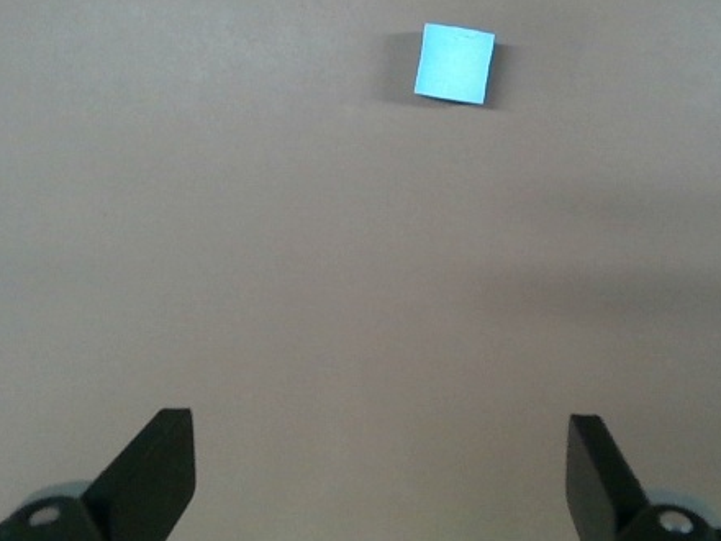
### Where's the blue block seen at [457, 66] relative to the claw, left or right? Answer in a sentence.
To line up with the blue block seen at [457, 66], the gripper must shift right.

